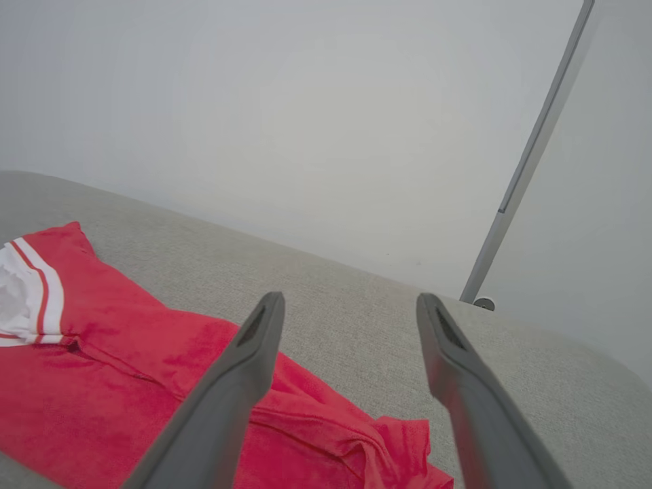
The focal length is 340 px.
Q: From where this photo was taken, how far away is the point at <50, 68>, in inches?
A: about 28.8 inches
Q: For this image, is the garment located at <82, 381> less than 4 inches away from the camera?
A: no
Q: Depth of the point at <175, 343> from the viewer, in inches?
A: about 9.8 inches
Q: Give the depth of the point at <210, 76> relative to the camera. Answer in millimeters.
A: about 633 millimeters
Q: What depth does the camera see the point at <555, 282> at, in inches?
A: about 23.6 inches
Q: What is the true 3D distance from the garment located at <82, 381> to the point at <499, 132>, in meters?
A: about 0.604 meters
